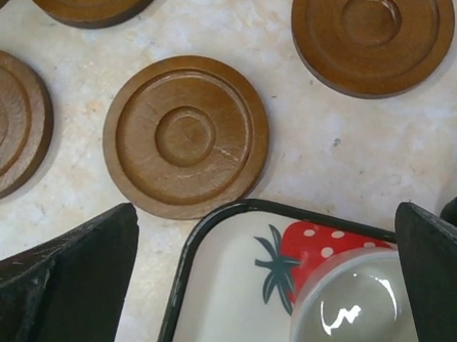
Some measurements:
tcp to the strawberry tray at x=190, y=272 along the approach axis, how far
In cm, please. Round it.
I'd say 4 cm.

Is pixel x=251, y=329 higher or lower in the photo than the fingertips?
Pixel x=251, y=329 is lower in the photo.

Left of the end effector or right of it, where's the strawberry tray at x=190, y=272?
Pretty sure it's left.

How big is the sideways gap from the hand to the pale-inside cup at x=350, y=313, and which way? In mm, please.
Probably 49 mm to the right.

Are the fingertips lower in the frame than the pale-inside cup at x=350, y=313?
No.

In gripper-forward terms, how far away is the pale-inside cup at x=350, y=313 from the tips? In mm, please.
Around 20 mm forward.

